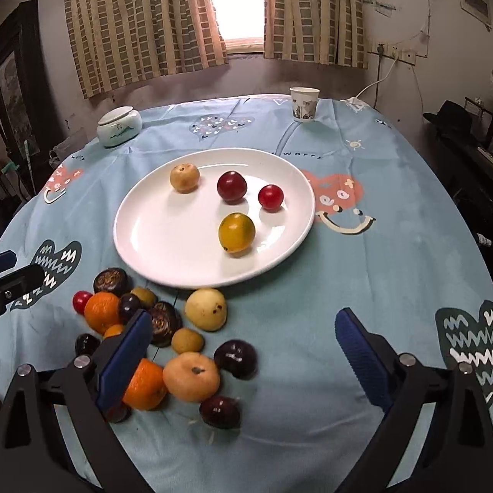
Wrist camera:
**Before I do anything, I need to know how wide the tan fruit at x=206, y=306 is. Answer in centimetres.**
Maybe 3.7 cm.

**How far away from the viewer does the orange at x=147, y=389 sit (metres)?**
0.144 m or so.

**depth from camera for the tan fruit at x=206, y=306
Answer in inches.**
Its depth is about 7.6 in.

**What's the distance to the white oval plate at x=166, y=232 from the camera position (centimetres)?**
29.1 cm from the camera.

